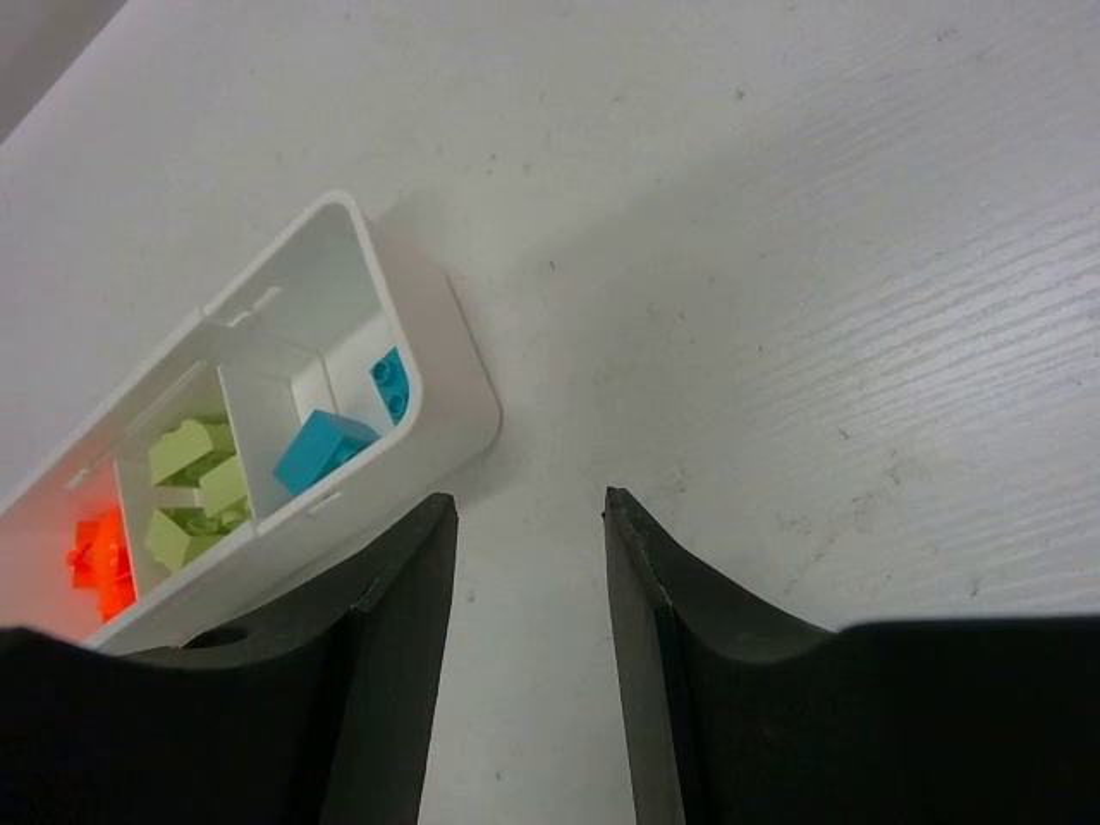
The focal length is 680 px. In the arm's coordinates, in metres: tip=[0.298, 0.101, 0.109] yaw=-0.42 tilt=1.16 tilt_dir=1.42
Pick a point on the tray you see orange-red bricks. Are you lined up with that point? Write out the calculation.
Tray you see orange-red bricks: at (100, 554)
Spot straight below the gripper: (679, 522)
Error right in the picture ≈ -0.298 m
Error up in the picture ≈ -0.007 m
Picture right, in the arm's axes = (cos(yaw), sin(yaw)) = (cos(-0.42), sin(-0.42)) = (0.913, -0.408)
Picture up, in the arm's axes = (-sin(yaw), cos(yaw)) = (0.408, 0.913)
Move = error right · picture right + error up · picture up = -0.298 · (0.913, -0.408) + (-0.007) · (0.408, 0.913) = (-0.275, 0.115) m
New position = tip + move = (0.298, 0.101) + (-0.275, 0.115) = (0.023, 0.216) m
Length of the move = √((-0.275)² + 0.115²) = 0.298 m
Lined up (within 0.02 m)? 0.298 ≥ 0.02, so no
